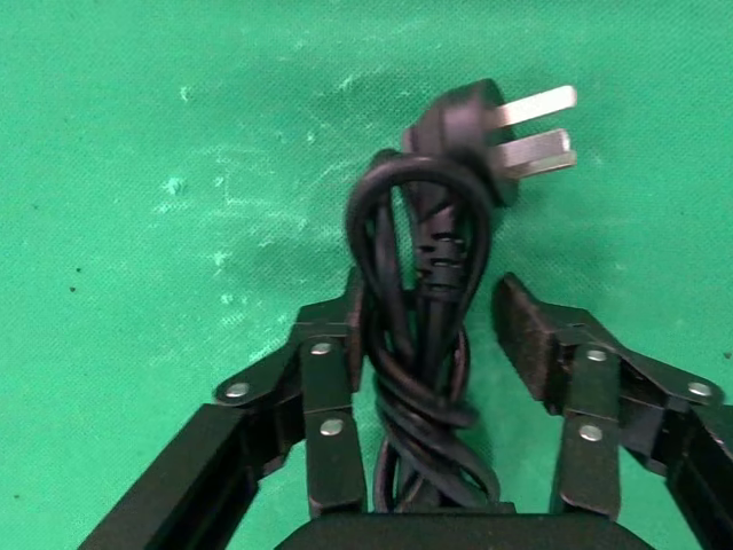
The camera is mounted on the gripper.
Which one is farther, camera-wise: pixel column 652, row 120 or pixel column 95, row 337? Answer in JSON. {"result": "pixel column 95, row 337"}
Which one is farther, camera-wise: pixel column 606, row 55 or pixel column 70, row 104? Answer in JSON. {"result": "pixel column 70, row 104"}
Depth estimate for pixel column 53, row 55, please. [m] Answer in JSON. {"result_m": 0.166}
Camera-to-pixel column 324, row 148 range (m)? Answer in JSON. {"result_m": 0.162}
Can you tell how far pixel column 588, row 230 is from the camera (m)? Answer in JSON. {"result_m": 0.157}
